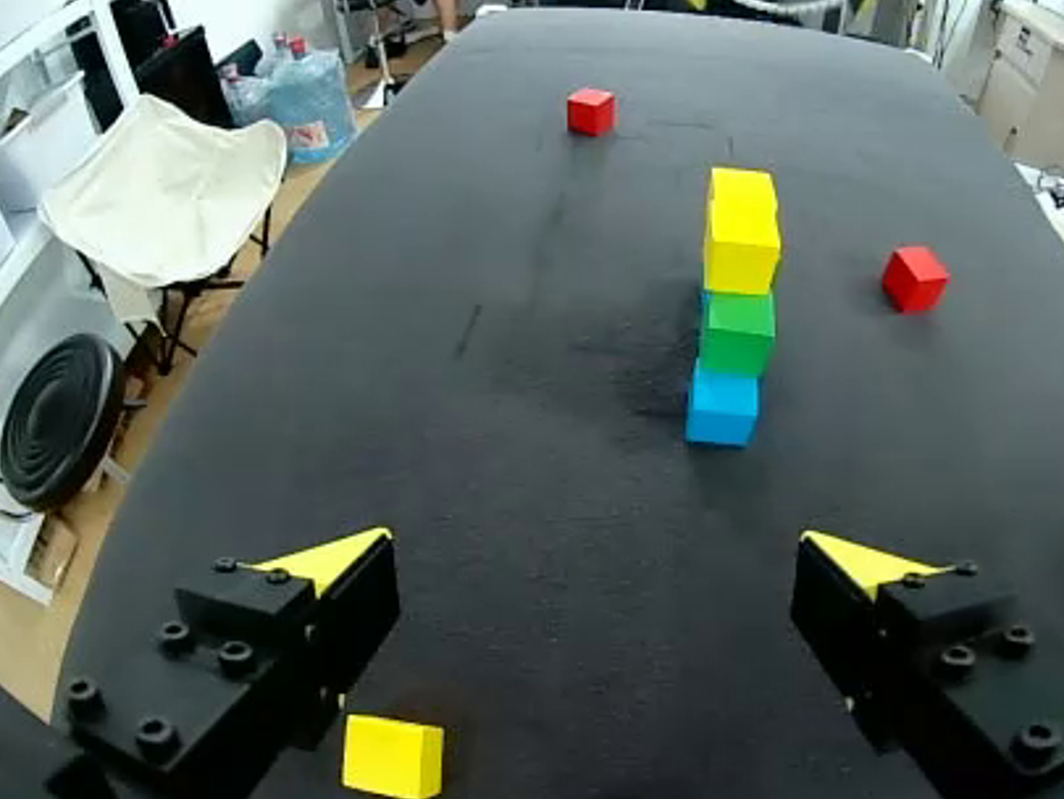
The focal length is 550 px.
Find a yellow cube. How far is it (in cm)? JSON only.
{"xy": [395, 758], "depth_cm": 14.7}
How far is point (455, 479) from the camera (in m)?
0.256
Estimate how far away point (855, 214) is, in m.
0.390
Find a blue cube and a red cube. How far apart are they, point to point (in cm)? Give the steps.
Blue cube: pixel (721, 398), depth ≈ 24.8 cm
Red cube: pixel (915, 279), depth ≈ 30.1 cm
Offset in the image plane ≈ 15.5 cm
Depth offset = 30.1 - 24.8 = 5.3 cm
Total distance = sqrt(offset in the image plane^2 + depth offset^2) = sqrt(15.5^2 + 5.3^2) = 16.4 cm
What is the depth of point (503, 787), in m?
0.164
